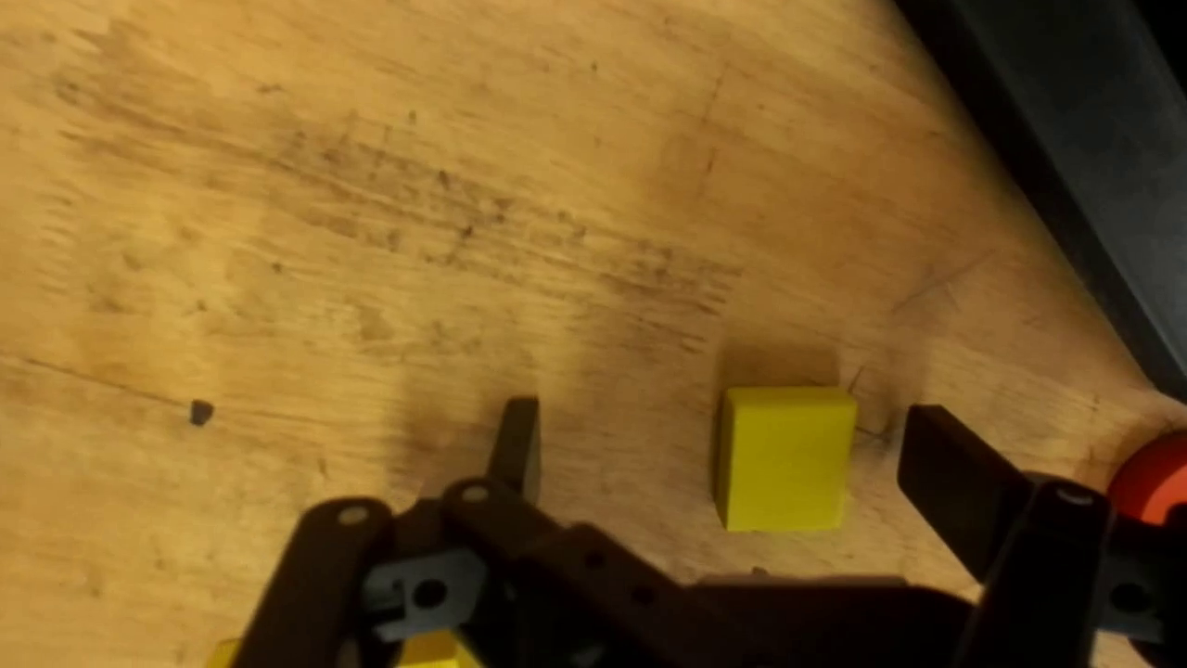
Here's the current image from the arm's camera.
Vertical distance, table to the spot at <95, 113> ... 0 centimetres.
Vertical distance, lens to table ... 14 centimetres.
